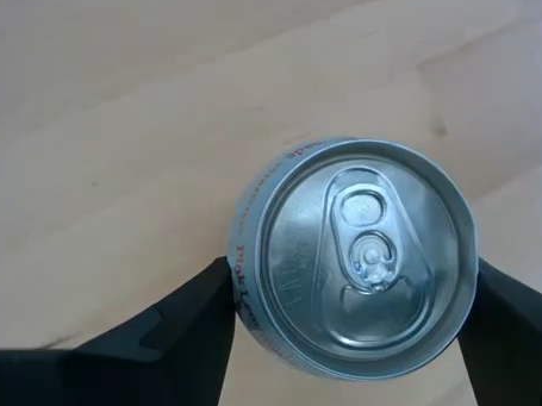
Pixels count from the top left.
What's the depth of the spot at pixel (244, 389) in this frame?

Roughly 20.9 cm.

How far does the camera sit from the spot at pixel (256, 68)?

The depth is 22.0 cm.

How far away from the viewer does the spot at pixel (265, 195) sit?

It's 8.7 cm away.

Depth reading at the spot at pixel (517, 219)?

Around 25.0 cm.

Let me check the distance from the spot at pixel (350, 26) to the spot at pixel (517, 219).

Around 16.9 cm.

